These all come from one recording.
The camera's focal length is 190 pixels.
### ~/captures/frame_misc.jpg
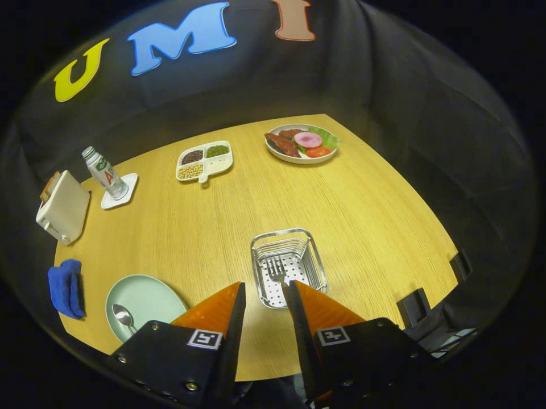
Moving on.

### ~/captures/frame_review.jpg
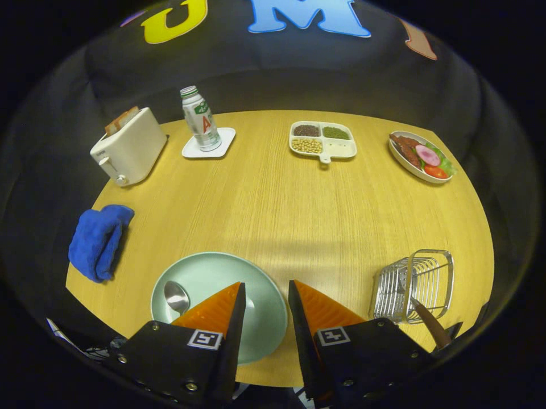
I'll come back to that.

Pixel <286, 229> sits 29.9 centimetres from the camera.
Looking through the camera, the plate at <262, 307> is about 21.2 centimetres away.
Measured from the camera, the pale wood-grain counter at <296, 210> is 32.1 centimetres away.
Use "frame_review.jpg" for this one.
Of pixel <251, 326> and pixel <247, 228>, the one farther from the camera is pixel <247, 228>.
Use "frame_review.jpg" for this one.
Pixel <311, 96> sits 51.4 centimetres from the camera.
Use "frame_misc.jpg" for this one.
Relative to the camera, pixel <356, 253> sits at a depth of 29.0 centimetres.
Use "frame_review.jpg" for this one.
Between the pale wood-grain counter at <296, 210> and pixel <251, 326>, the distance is 22.5 centimetres.
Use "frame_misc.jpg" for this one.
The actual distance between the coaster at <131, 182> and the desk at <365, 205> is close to 66.3 centimetres.
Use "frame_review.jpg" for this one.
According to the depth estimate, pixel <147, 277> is 25.3 centimetres from the camera.
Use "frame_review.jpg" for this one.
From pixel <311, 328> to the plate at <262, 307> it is 16.2 centimetres.
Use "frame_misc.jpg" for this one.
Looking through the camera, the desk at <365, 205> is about 36.0 centimetres away.
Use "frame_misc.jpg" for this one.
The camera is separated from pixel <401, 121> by 48.0 centimetres.
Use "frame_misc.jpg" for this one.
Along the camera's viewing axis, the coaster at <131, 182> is 46.9 centimetres out.
